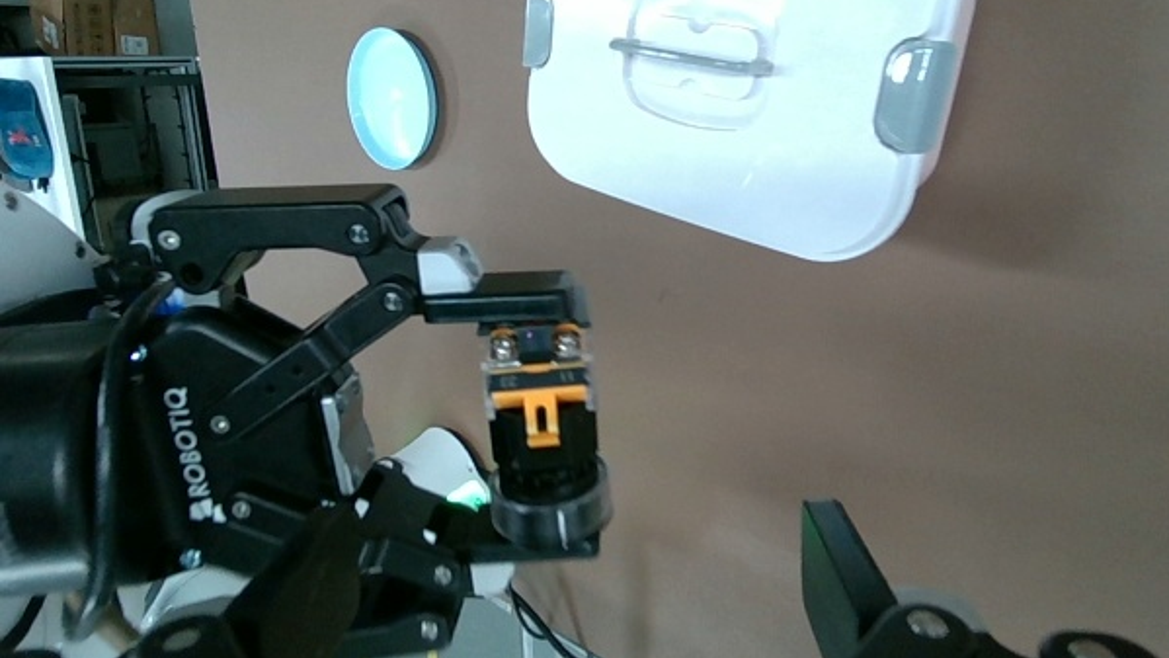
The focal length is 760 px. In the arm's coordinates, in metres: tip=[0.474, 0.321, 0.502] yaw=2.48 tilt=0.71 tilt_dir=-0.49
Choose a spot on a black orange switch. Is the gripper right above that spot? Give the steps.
Black orange switch: at (537, 414)
Spot straight below the gripper: (1061, 196)
Gap right in the image ≈ -0.030 m
Gap up in the image ≈ 0.009 m (as if seen from straight overhead; perspective puts the point's pixel below the landing spot)
Image right, in the arm's axes = (cos(yaw), sin(yaw)) = (cos(2.48), sin(2.48)) = (-0.789, 0.614)
Image up, in the arm's axes = (-sin(yaw), cos(yaw)) = (-0.614, -0.789)
Move = gap right × image right + gap up × image up = -0.030 × (-0.789, 0.614) + 0.009 × (-0.614, -0.789) = (0.018, -0.026) m
Target = tip + move = (0.474, 0.321) + (0.018, -0.026) = (0.492, 0.295) m
Length of the move = √(0.018² + (-0.026)²) = 0.032 m
Lined up (within 0.02 m)? 0.032 ≥ 0.02, so no
